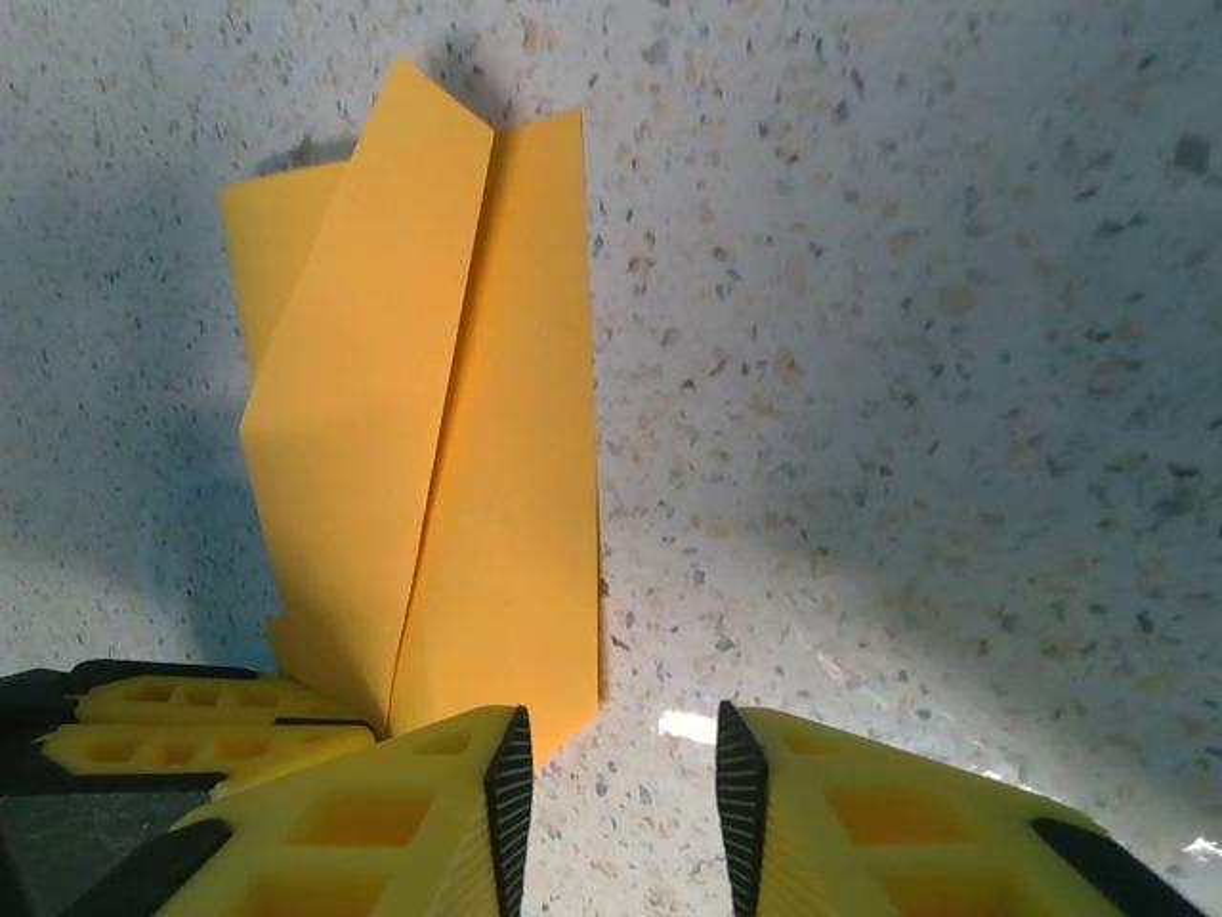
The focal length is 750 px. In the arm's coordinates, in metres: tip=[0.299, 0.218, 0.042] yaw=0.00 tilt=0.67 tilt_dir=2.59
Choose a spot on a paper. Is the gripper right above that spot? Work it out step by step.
Paper: pixel (422, 449)
Spot straight below the gripper: (741, 657)
Gap right in the picture ≈ -0.070 m
Gap up in the picture ≈ 0.030 m
Picture right, in the arm's axes = (cos(yaw), sin(yaw)) = (cos(0.00), sin(0.00)) = (1.000, 0.000)
Picture up, in the arm's axes = (-sin(yaw), cos(yaw)) = (0.000, 1.000)
Move = gap right * picture right + gap up * picture up = -0.070 * (1.000, 0.000) + 0.030 * (0.000, 1.000) = (-0.070, 0.030) m
Goal = tip + move = (0.299, 0.218) + (-0.070, 0.030) = (0.229, 0.248) m
Length of the move = sqrt((-0.070)^2 + 0.030^2) = 0.076 m
Lined up (within 0.02 m)? 0.076 >= 0.02, so no
